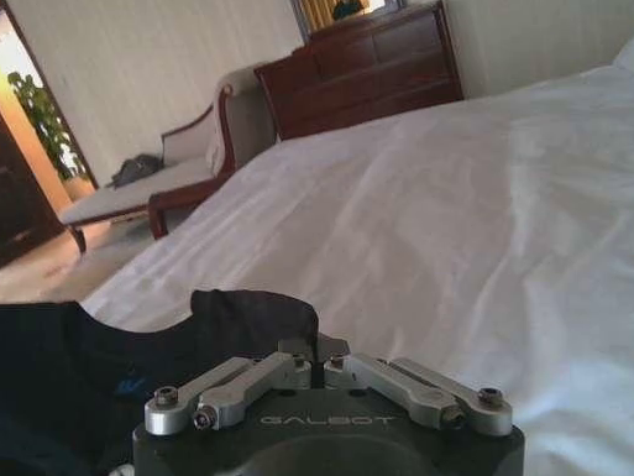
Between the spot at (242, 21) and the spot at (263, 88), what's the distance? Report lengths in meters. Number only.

0.653

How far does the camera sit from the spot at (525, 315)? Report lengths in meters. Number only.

0.451

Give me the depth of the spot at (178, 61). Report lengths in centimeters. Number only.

358.8

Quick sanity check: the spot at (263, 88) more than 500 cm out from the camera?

No

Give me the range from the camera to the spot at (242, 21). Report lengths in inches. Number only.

131.0

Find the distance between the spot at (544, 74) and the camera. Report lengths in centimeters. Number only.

297.0

